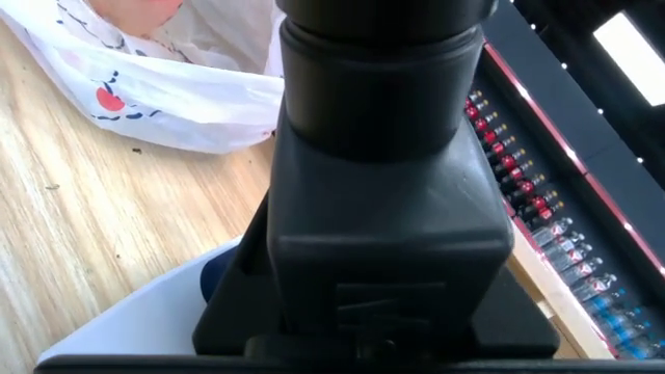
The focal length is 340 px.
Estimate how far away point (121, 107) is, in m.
0.19
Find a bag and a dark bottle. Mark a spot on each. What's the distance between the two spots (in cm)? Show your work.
Bag: pixel (179, 88), depth ~ 19.3 cm
Dark bottle: pixel (541, 219), depth ~ 174.8 cm
Gap in the image plane ~ 120.1 cm
Depth gap = 174.8 - 19.3 = 155.5 cm
Distance = sqrt(gap in the image plane**2 + depth gap**2) = sqrt(120.1**2 + 155.5**2) = 196.5 cm
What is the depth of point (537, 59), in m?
1.83
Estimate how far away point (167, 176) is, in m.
0.22
